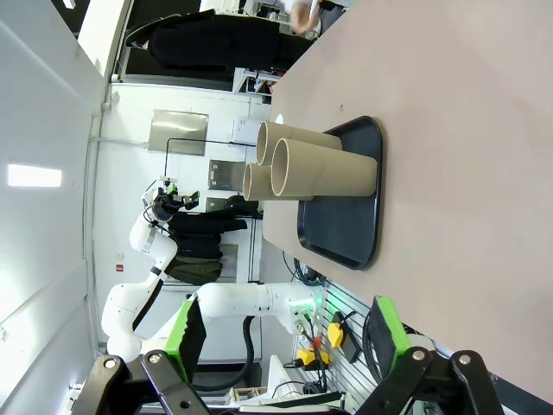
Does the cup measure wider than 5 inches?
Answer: no
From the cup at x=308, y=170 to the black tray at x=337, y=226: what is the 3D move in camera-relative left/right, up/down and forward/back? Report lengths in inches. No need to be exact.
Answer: right: 3, down: 3, forward: 7
